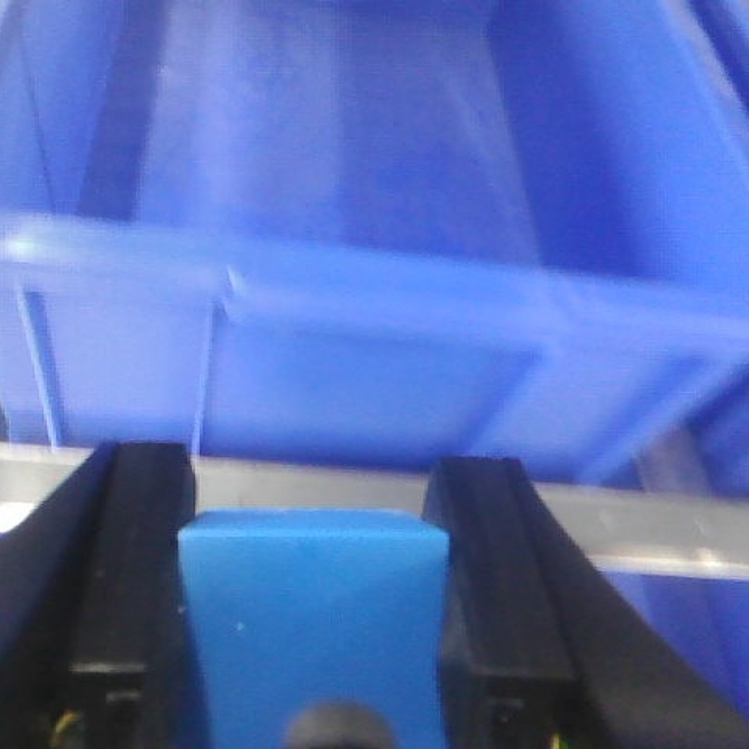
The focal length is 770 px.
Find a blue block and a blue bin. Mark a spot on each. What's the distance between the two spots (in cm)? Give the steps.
Blue block: at (317, 604), depth ≈ 9.8 cm
Blue bin: at (359, 233), depth ≈ 52.1 cm
Gap across the image ≈ 11.4 cm
Depth gap = 52.1 - 9.8 = 42.3 cm
Straight-line distance = √(gap across the image² + depth gap²) = √(11.4² + 42.3²) = 43.8 cm
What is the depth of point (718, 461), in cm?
44.5
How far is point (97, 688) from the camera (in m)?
0.078
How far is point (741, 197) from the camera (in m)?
0.353
